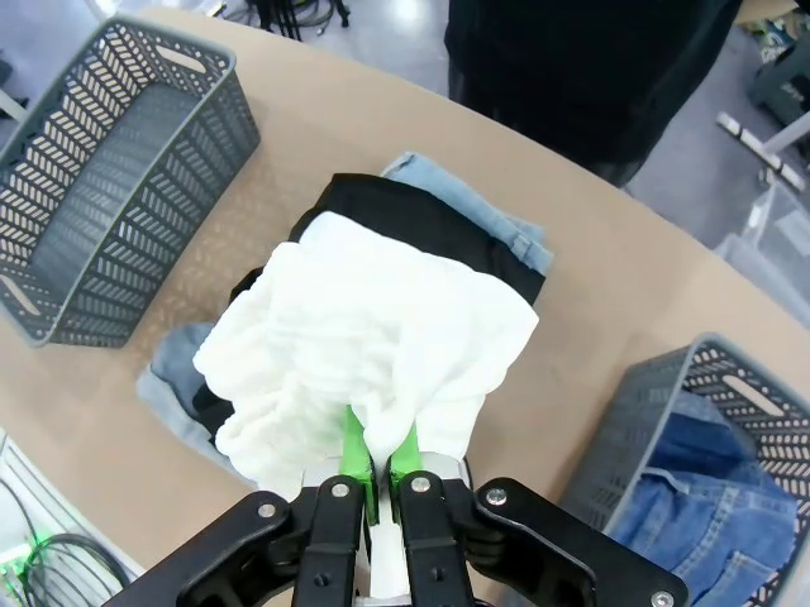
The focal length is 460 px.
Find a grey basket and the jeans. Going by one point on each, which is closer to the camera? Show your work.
Grey basket: pixel (119, 163), depth ~ 44.9 cm
Jeans: pixel (411, 170), depth ~ 38.8 cm
Compare the depths: 38.8 < 44.9
Closer to the camera: jeans
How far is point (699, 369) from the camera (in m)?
0.341
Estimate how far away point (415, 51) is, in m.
1.468
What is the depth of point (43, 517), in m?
0.507
